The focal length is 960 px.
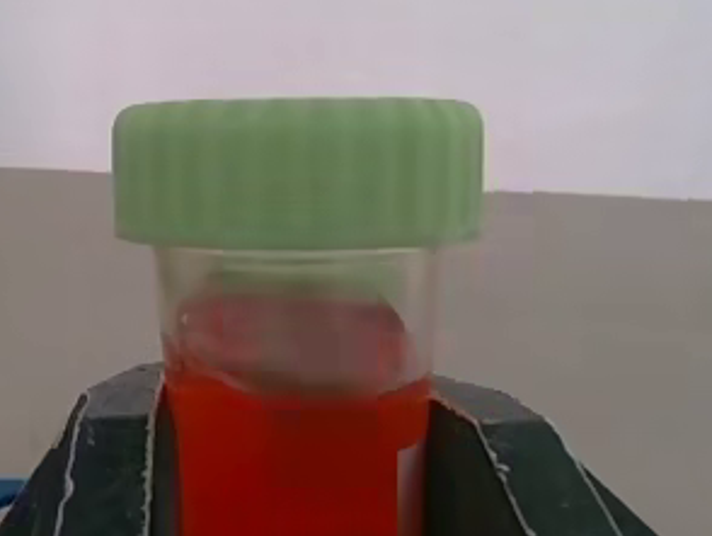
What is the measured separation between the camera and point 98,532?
6.3 cm

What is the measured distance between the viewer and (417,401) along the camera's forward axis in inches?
3.32

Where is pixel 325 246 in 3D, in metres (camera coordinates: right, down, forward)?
(-0.002, -0.002, 0.074)

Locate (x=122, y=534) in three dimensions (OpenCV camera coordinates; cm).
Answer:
(-1.6, 1.8, 6.3)

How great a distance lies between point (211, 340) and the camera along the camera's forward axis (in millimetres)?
80

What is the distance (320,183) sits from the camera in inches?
2.85

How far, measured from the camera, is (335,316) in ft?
0.253

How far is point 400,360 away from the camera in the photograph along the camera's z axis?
8.1cm

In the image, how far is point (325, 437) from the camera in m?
0.080

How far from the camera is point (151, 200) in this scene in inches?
2.98

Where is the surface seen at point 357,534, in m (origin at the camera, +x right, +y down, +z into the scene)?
(0.000, 0.023, 0.083)

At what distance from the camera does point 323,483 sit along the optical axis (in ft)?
0.264

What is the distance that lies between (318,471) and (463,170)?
0.027m
